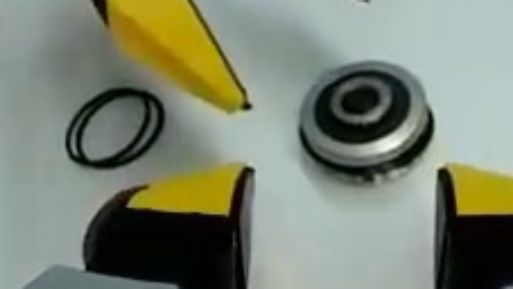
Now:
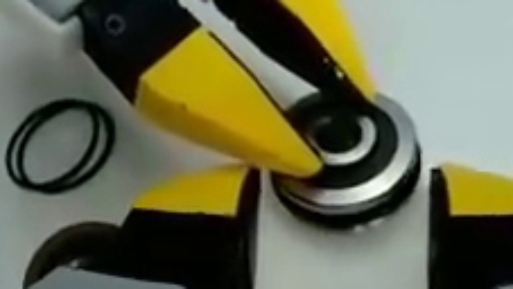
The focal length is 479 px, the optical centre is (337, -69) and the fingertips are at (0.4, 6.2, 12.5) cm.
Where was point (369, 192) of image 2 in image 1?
[383, 147]
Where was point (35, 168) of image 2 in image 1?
[92, 147]
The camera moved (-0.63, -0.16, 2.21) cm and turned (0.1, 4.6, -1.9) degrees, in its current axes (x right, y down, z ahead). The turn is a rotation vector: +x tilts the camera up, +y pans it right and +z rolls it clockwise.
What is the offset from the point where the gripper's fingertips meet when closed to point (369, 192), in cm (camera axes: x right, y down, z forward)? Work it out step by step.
In image 1: (383, 147)
Lens distortion: too large to triangulate
Estimated depth ≈ 11.0 cm
Right of the camera ≈ 0.8 cm
Down from the camera ≈ 6.7 cm
Offset = (right, down, depth) − fingertips = (0.8, 6.7, 11.0) − (0.4, 6.2, 12.5) = (0.4, 0.5, -1.5) cm
Between the fingers? yes
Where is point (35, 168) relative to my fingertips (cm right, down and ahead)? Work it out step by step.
In image 1: (92, 147)
Lens distortion: too large to triangulate
Estimated depth ≈ 13.4 cm
Right of the camera ≈ -11.1 cm
Down from the camera ≈ 8.7 cm
Offset = (right, down, depth) − fingertips = (-11.1, 8.7, 13.4) − (0.4, 6.2, 12.5) = (-11.5, 2.5, 0.9) cm
Between the fingers? no
